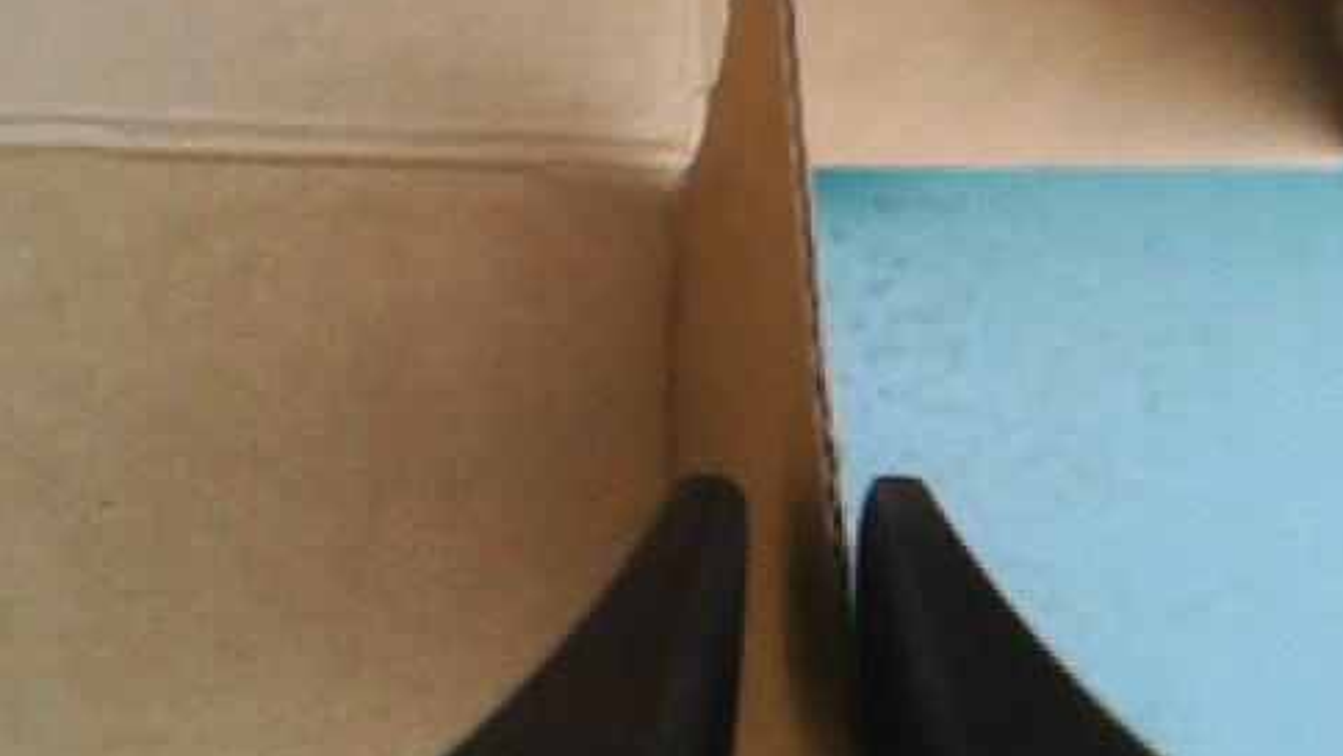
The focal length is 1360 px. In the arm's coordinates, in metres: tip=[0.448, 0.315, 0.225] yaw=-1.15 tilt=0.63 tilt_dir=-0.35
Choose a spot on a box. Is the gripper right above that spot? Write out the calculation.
Box: pixel (292, 389)
Going straight down, the gripper lands at: (458, 448)
Error right in the picture ≈ -0.027 m
Error up in the picture ≈ 0.011 m
Picture right, in the arm's axes = (cos(yaw), sin(yaw)) = (cos(-1.15), sin(-1.15)) = (0.408, -0.913)
Picture up, in the arm's axes = (-sin(yaw), cos(yaw)) = (0.913, 0.408)
Move = error right × picture right + error up × picture up = -0.027 × (0.408, -0.913) + 0.011 × (0.913, 0.408) = (-0.001, 0.029) m
New position = tip + move = (0.448, 0.315) + (-0.001, 0.029) = (0.447, 0.344) m
Distance to move = √((-0.001)² + 0.029²) = 0.029 m
Lined up (within 0.02 m)? 0.029 ≥ 0.02, so no
